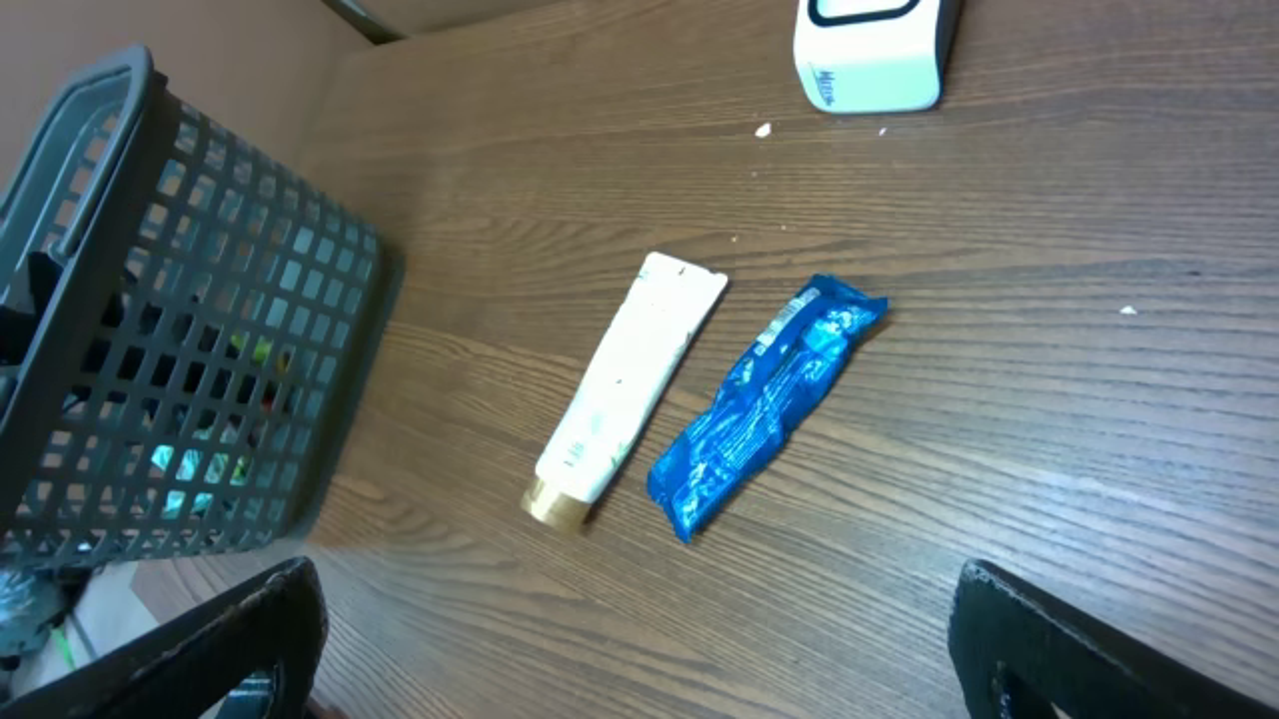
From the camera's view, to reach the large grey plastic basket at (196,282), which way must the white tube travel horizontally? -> Left
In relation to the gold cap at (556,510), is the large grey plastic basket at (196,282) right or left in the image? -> Left
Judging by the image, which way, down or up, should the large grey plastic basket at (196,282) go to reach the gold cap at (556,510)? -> Down
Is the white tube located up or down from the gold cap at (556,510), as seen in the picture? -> Up
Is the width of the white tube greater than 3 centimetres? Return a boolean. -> True
